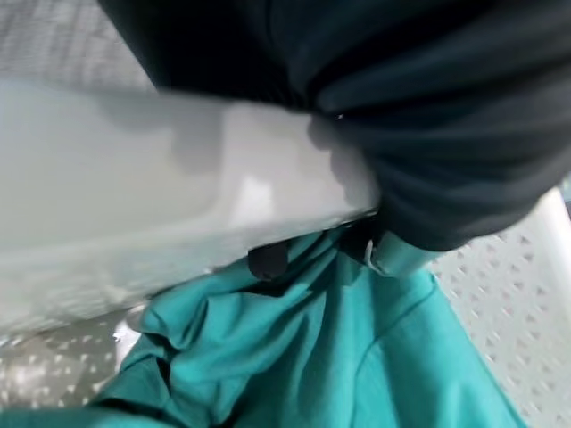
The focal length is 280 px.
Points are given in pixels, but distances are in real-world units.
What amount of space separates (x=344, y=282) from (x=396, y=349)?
3.6cm

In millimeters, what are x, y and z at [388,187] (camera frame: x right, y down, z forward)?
(25, -11, 71)

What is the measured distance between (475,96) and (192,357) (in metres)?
0.119

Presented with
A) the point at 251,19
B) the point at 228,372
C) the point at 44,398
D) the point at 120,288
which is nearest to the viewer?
the point at 251,19

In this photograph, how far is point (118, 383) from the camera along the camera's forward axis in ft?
0.378

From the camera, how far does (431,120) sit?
0.050 meters

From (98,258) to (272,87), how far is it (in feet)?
0.185

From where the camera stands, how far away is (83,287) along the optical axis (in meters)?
0.072

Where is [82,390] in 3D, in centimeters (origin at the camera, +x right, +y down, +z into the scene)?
(-11.4, 8.7, 15.0)

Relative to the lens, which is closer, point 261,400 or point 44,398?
point 261,400

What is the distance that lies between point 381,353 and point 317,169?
0.289 feet

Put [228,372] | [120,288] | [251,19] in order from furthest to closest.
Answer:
1. [228,372]
2. [120,288]
3. [251,19]

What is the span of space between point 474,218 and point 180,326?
11.2 centimetres

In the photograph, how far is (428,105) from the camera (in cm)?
5.0

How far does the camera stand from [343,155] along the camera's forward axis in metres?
0.069

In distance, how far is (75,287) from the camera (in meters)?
0.069

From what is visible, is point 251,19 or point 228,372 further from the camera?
point 228,372

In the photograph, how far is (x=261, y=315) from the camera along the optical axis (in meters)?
0.110

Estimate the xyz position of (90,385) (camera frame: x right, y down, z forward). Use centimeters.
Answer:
(-11.0, 8.5, 15.1)

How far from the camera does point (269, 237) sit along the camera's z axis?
0.078 metres

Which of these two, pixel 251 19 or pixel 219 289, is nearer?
pixel 251 19

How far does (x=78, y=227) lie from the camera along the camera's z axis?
43 millimetres

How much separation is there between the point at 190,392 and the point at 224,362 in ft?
0.062
